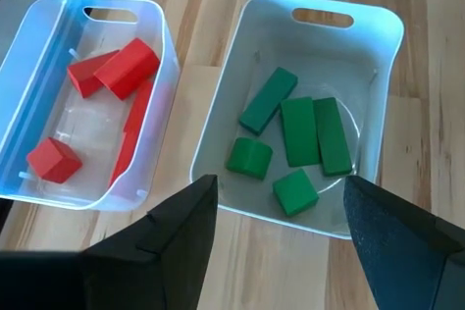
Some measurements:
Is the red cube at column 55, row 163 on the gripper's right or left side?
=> left
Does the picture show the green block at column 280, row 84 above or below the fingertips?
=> above
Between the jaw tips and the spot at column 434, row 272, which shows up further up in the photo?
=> the jaw tips
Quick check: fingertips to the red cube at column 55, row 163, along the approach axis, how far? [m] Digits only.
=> 0.17
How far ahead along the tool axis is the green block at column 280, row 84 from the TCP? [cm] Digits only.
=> 23
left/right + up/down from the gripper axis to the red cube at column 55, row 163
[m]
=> 0.20 left, 0.07 down
